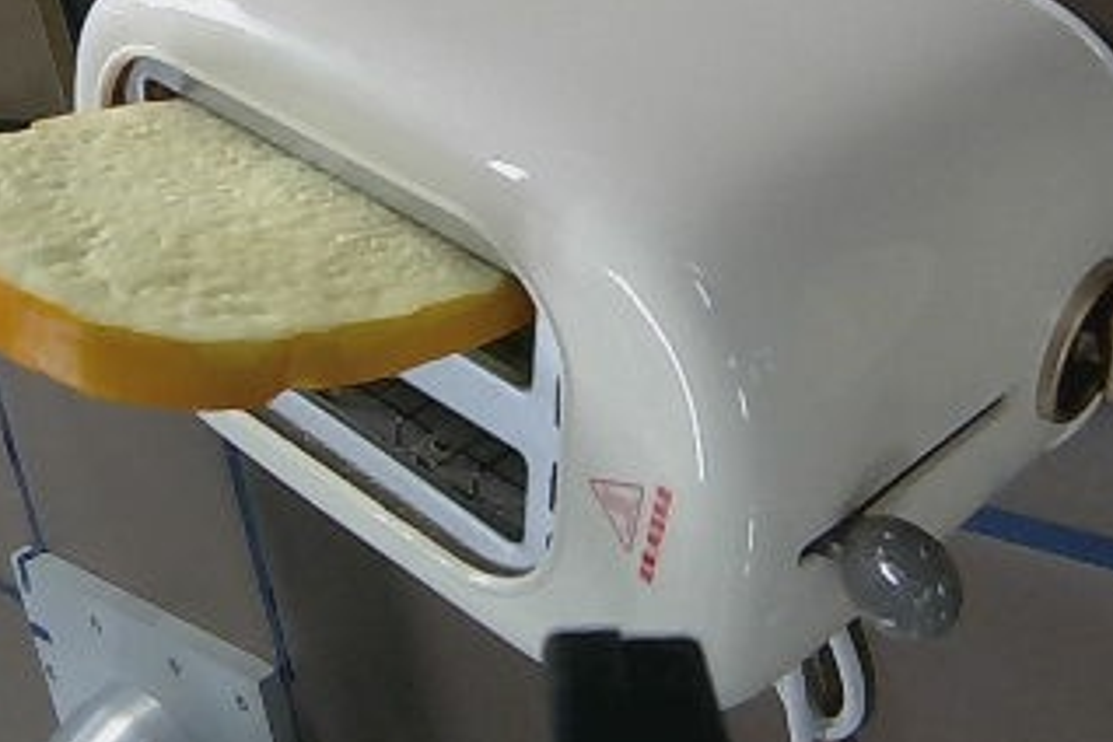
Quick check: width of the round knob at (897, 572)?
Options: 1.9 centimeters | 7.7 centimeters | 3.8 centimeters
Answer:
1.9 centimeters
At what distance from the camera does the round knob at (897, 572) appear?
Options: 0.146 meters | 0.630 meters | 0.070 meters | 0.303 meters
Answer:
0.303 meters
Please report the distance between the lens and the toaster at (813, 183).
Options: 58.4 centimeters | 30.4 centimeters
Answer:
30.4 centimeters
